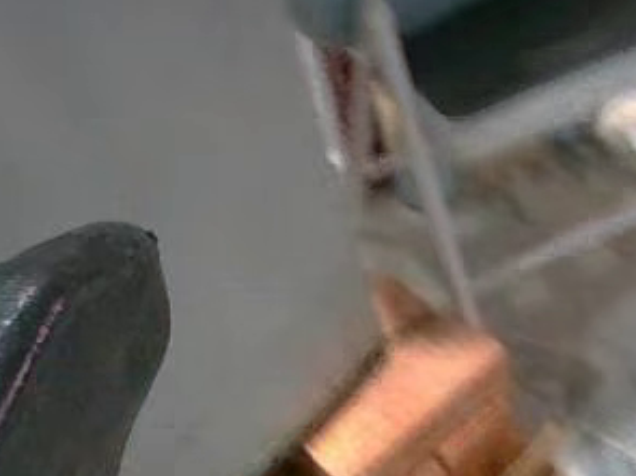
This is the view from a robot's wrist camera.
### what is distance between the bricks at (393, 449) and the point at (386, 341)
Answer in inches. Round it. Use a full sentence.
The real-world distance between the bricks at (393, 449) and the point at (386, 341) is approximately 4in.

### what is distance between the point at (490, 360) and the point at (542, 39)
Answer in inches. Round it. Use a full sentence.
The distance separating the point at (490, 360) and the point at (542, 39) is roughly 12in.

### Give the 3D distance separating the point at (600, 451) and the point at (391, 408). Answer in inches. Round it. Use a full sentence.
The distance separating the point at (600, 451) and the point at (391, 408) is roughly 11in.

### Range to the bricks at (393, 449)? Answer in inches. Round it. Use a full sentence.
The range from the camera to the bricks at (393, 449) is 31in.

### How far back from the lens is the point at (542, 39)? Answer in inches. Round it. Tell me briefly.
The depth at the point at (542, 39) is 33in.

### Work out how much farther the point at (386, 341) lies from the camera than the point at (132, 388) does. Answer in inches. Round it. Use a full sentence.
The point at (386, 341) sits deeper in the scene than the point at (132, 388), by 30in.

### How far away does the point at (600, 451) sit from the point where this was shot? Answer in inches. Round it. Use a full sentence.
From the viewpoint of this photo, the point at (600, 451) is 37in away.

